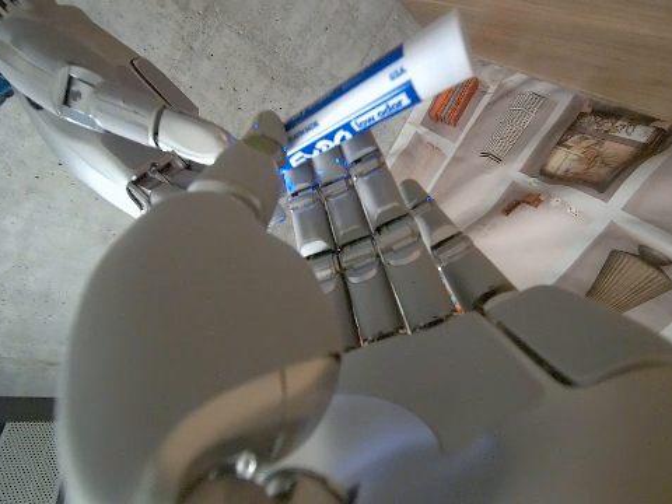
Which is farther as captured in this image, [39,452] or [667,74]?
[39,452]

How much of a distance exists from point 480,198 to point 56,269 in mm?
1053

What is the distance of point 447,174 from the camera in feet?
2.434

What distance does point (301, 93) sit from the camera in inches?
31.03

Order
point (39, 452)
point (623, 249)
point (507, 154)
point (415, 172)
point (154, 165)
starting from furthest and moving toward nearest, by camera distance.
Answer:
point (39, 452) → point (415, 172) → point (507, 154) → point (623, 249) → point (154, 165)

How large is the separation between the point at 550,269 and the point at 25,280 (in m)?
1.185

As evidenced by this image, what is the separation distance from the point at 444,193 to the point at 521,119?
198mm

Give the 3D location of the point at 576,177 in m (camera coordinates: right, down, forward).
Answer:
(0.388, -0.111, 0.499)

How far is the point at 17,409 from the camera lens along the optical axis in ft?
3.216

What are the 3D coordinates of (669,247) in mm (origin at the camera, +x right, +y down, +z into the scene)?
(427, -6, 391)

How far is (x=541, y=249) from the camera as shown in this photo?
20.32 inches

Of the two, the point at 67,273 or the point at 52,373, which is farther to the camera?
the point at 52,373

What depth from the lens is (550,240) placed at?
1.661 feet

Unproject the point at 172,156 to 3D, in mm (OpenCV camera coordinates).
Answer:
(-106, -57, 207)

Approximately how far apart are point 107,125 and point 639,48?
1.697 ft

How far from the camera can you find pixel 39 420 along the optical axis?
0.992 meters

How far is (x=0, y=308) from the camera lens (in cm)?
82.7

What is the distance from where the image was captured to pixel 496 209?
0.599 meters

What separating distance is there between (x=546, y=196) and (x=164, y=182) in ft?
1.838

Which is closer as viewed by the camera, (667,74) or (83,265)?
(667,74)

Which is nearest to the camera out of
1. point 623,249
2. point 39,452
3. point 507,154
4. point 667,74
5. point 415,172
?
point 667,74

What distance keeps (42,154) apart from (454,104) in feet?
3.074

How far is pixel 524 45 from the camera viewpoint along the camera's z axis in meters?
0.525
